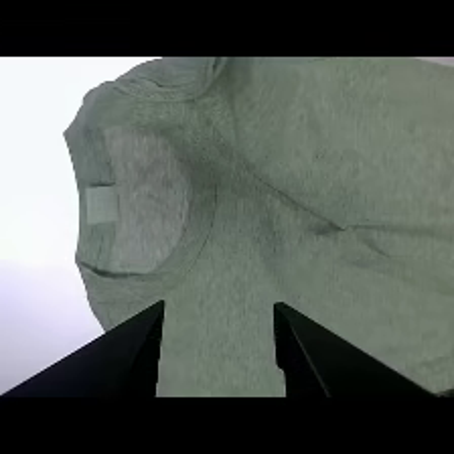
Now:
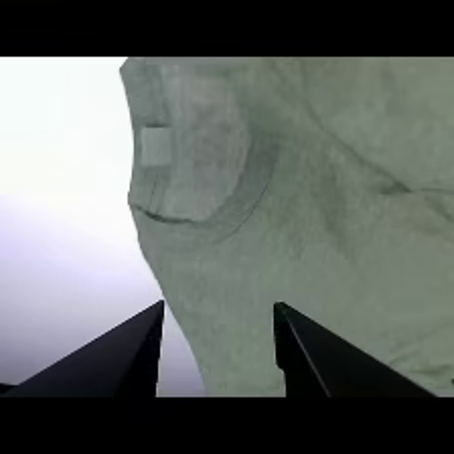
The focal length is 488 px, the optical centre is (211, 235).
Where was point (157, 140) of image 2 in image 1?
[101, 199]
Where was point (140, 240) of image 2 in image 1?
[89, 296]
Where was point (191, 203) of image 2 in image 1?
[137, 256]
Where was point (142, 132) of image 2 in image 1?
[87, 192]
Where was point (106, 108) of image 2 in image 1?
[50, 171]
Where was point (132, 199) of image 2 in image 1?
[80, 258]
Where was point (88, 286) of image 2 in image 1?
[39, 344]
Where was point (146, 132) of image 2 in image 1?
[91, 191]
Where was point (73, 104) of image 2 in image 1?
[18, 169]
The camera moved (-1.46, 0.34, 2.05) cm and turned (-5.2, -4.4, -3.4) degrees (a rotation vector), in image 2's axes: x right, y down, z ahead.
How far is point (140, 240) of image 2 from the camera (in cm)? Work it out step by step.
Match in image 1: (89, 296)
Lens distortion: small
Corrected for the turn = (89, 296) rotated by (5.2, 4.4, 3.4) degrees = (127, 245)
Shift in x = 127 - 140 = -13 px
Pixels from centre = 127 - 211 = -84 px
Depth = (focal length * move right - pixels from centre * move ahead) / shift = (488 * (-1.46) - (-84) * 2.05) / (-13) = (-712.48 - (-172.2)) / (-13) = -540.28 / (-13) = 41.6 cm
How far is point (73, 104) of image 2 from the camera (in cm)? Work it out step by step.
Match in image 1: (18, 169)
Lens distortion: small
Corrected for the turn = (18, 169) rotated by (5.2, 4.4, 3.4) degrees = (63, 115)
Shift in y = 115 - 104 = 11 px
Pixels from centre = 115 - 235 = -120 px
Depth = (focal length * move down - pixels from centre * move ahead) / shift = (488 * 0.34 - (-120) * 2.05) / 11 = (165.92 - (-246)) / 11 = 411.92 / 11 = 37.4 cm
